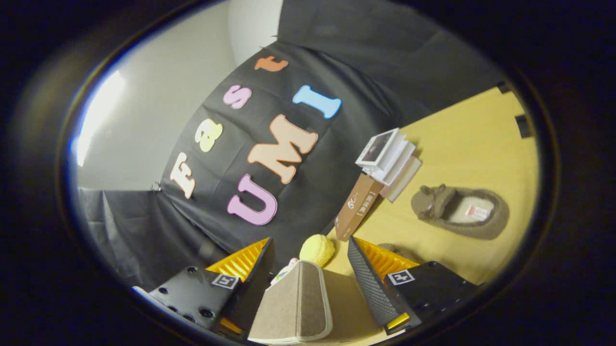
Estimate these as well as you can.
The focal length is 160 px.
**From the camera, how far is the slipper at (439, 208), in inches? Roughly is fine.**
7 inches.

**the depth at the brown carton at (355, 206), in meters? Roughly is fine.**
About 0.54 meters.

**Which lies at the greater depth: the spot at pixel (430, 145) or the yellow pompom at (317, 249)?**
the yellow pompom at (317, 249)

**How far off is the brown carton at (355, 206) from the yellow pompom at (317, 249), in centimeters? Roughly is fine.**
About 23 centimeters, straight-line.

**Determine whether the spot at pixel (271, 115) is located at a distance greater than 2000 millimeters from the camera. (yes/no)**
no

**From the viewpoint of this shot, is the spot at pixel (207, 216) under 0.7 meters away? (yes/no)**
no

